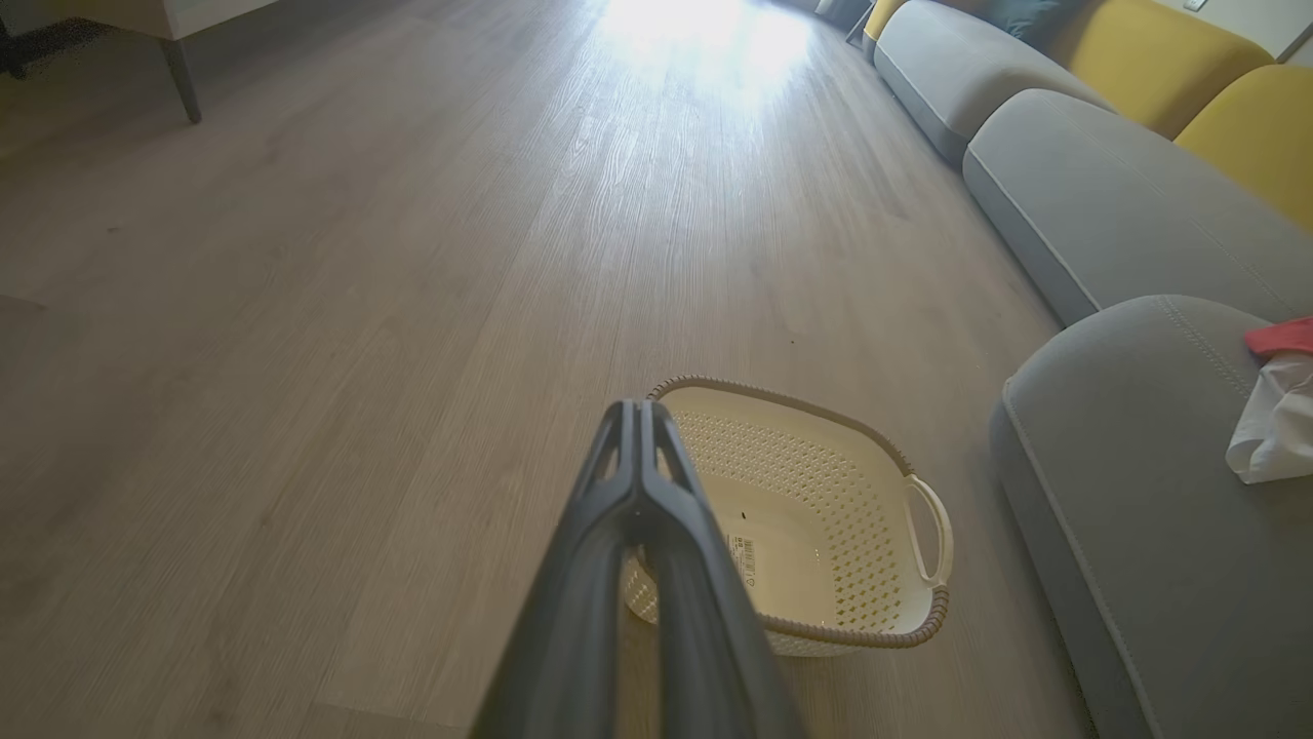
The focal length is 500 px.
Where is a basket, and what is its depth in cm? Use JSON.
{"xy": [808, 480], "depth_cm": 59.2}
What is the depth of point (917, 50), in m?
2.052
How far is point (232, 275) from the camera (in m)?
0.662
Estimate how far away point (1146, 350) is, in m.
0.544
